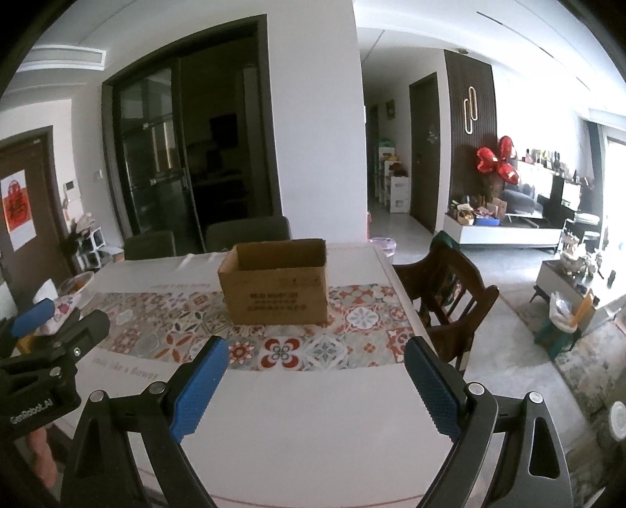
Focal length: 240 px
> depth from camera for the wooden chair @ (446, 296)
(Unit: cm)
69.5 centimeters
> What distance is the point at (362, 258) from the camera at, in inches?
32.0 inches
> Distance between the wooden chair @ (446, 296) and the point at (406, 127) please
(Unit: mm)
3460 millimeters
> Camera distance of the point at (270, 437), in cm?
30.9 centimeters
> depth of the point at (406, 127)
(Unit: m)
3.103 meters
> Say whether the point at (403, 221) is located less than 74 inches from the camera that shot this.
no
